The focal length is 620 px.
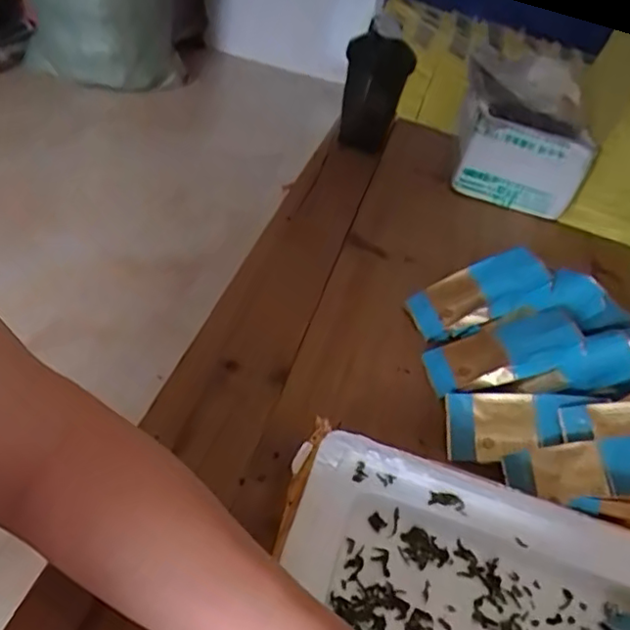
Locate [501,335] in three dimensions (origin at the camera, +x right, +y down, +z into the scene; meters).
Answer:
(0.161, 0.017, 0.535)

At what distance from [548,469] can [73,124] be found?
1.765 meters

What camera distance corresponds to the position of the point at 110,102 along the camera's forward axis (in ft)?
5.960

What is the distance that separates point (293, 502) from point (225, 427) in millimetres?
102

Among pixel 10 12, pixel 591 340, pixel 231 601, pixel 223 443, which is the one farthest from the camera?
pixel 10 12

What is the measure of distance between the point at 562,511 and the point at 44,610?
30.6 centimetres

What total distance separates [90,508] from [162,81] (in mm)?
1843

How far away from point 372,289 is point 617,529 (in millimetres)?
301

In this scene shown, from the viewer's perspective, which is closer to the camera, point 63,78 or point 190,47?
point 63,78

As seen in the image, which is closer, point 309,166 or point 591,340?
point 591,340

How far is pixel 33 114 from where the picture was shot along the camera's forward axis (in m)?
1.845

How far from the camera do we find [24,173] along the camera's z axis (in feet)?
5.805

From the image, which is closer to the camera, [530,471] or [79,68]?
[530,471]

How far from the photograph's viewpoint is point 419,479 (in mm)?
390

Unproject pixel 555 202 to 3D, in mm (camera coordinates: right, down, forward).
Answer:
(312, -145, 803)

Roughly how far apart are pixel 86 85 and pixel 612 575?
1.888 metres

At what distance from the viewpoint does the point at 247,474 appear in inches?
16.64

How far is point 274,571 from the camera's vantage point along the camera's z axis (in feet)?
0.929

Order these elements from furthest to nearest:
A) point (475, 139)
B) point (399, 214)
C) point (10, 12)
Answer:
1. point (10, 12)
2. point (399, 214)
3. point (475, 139)

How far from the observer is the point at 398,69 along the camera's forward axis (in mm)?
714

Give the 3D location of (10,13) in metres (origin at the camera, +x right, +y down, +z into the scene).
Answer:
(-0.986, -0.976, 2.001)

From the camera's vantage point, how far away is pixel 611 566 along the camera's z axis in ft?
1.236

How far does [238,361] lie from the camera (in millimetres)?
484
